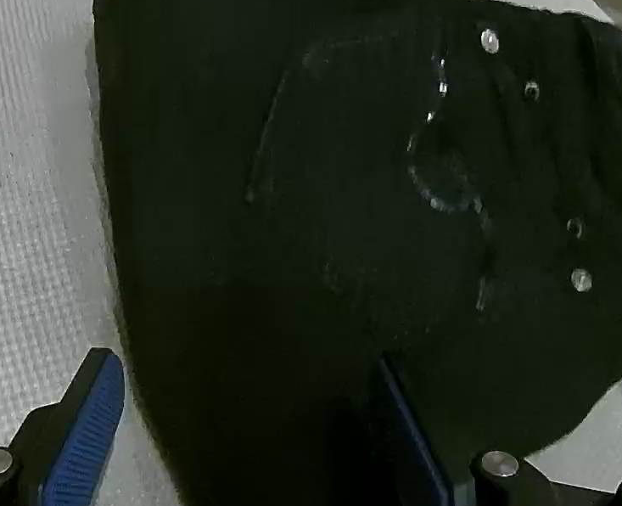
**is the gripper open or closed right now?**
it's open

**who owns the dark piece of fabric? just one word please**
unknown

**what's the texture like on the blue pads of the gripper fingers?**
fine ridges

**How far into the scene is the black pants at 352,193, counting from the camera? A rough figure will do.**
17 cm.

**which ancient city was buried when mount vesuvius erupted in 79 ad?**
pompeii was buried under ash and pumice, along with nearby towns like herculaneum.

